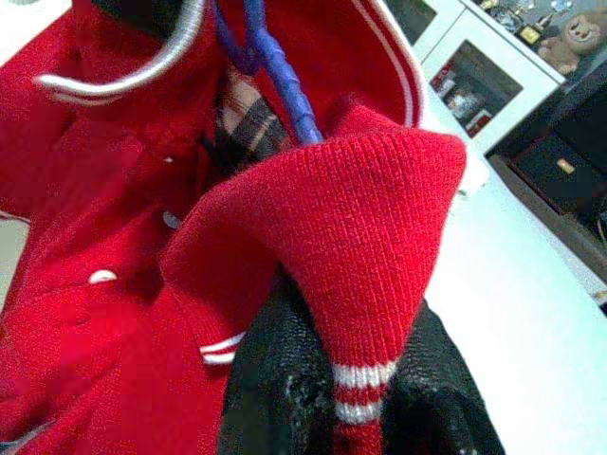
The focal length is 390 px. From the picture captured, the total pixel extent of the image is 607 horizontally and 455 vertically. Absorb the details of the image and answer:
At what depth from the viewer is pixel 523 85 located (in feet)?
3.715

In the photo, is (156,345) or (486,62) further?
(486,62)

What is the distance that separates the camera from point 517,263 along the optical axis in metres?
0.551

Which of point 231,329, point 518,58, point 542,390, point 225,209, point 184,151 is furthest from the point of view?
point 518,58

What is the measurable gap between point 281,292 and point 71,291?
132 millimetres

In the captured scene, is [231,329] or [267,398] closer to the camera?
[267,398]

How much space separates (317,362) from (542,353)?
1.548ft

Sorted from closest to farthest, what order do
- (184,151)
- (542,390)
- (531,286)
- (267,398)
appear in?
(267,398) → (184,151) → (542,390) → (531,286)

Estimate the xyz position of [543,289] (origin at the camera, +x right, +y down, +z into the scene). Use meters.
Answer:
(0.345, 0.093, 0.544)

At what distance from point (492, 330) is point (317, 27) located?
390mm

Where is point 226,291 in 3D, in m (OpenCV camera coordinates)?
(-0.021, 0.018, 0.105)

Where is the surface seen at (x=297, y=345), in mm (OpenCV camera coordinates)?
(-1, 19, 60)

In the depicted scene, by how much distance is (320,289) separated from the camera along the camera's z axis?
0.199 feet

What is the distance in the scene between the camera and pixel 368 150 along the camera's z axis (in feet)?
0.187

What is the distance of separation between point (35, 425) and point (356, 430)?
0.465ft

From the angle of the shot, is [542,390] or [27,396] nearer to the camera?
[27,396]

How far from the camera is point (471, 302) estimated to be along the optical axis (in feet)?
1.362

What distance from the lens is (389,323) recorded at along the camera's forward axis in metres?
0.059

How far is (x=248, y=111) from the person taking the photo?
0.138 metres

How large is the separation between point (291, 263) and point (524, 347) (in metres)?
0.446

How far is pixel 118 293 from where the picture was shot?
0.168 metres

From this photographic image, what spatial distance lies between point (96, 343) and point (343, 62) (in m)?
0.139

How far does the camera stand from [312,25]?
11.2cm
